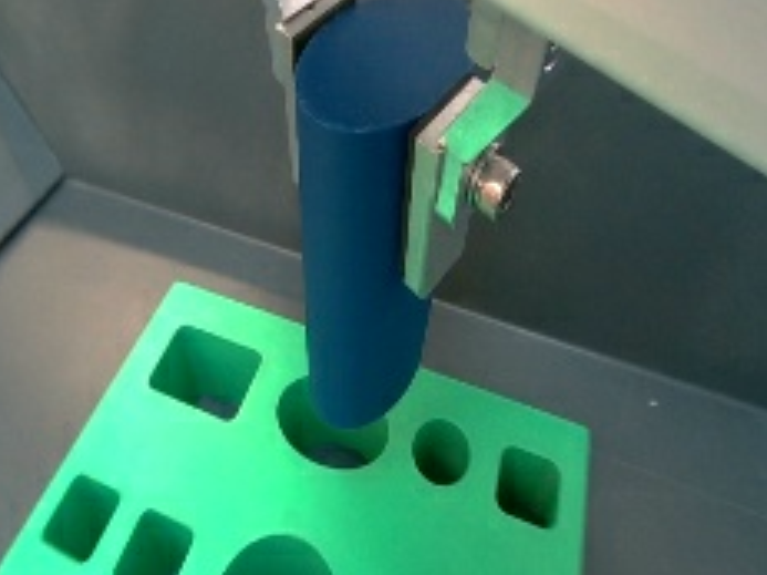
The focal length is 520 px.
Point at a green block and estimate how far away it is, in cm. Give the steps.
Location: (200, 490)
Edge pixels: (34, 513), (582, 513)
Size in the image = 582 − 34 = 548 px
Real size ≈ 24.2 cm
Distance = focal length × real size ÷ size in the image = 520 × 24.2 ÷ 548 = 23.0 cm
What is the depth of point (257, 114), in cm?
34.5
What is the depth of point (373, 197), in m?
0.123
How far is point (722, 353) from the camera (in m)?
0.296
